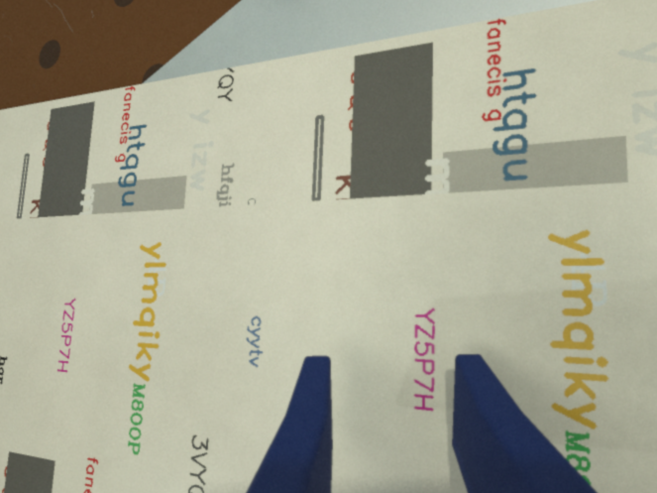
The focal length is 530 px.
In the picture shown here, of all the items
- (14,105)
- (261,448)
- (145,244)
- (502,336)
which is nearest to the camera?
(502,336)

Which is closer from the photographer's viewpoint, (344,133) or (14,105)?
(344,133)

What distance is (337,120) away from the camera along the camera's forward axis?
0.155 m

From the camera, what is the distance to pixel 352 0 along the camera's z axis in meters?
0.159

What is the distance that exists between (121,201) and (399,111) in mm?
102

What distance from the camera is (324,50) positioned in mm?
161

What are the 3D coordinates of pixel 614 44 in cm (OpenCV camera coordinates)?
(6.9, -4.9, 12.7)

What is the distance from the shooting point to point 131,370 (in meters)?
0.174

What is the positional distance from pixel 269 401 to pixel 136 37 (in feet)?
0.464

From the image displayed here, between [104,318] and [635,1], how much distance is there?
180 millimetres

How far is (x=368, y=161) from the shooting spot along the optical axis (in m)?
0.149

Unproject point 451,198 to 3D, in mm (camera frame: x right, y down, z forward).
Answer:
(32, -12, 138)

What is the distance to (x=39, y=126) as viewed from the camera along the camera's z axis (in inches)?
8.26

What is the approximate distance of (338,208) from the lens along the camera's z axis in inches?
5.95

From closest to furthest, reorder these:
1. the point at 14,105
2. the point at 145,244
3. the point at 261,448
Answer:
the point at 261,448 < the point at 145,244 < the point at 14,105

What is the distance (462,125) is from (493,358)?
60 millimetres

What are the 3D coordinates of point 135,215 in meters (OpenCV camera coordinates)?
(-0.066, -0.011, 0.183)

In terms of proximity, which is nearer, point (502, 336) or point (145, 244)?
point (502, 336)

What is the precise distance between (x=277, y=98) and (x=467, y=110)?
5.9 centimetres

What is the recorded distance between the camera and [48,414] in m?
0.186

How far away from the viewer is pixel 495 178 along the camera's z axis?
134mm

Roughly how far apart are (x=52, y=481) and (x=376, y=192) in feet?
0.476

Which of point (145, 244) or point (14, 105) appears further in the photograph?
point (14, 105)
